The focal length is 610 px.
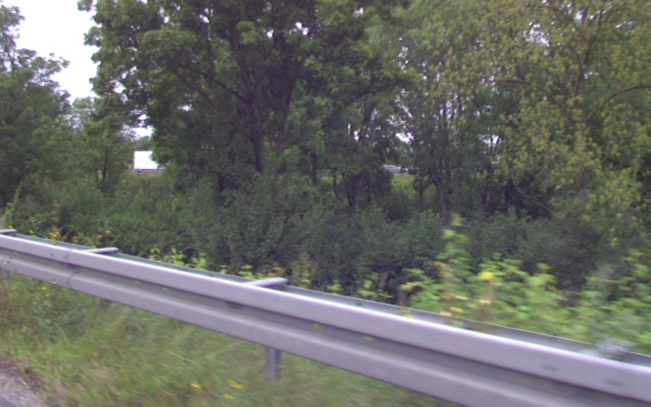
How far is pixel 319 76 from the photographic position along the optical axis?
11.7 m

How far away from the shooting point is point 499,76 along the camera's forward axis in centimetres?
1976

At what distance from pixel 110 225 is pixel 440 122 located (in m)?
23.9

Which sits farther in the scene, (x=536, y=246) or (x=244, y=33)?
(x=536, y=246)

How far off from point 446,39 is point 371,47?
10.9m

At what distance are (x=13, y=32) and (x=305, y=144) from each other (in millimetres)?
25283

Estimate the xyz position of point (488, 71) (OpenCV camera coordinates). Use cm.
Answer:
(531, -417, 1959)

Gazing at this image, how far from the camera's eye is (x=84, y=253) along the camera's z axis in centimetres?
4685

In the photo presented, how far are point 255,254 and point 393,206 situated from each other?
62.9 feet

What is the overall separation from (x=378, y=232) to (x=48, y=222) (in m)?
32.0

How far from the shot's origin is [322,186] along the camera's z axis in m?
13.0

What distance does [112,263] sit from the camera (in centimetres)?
4096

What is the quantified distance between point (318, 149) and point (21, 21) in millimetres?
18326

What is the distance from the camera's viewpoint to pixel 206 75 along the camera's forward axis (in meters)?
12.7

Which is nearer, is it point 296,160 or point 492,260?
point 296,160

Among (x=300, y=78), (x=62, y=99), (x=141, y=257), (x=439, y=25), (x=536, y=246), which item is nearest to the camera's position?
(x=300, y=78)

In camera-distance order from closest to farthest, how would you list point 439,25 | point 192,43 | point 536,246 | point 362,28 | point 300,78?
1. point 192,43
2. point 362,28
3. point 300,78
4. point 439,25
5. point 536,246

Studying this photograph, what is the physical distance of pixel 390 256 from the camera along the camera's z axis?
94.4 ft

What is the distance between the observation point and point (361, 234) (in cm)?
3793

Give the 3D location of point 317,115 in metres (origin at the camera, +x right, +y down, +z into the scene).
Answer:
(-0.15, -1.70, 12.01)

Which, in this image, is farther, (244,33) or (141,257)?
(141,257)

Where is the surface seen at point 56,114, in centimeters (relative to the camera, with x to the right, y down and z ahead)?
(-1395, -447, 3138)

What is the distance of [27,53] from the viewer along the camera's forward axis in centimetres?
3080
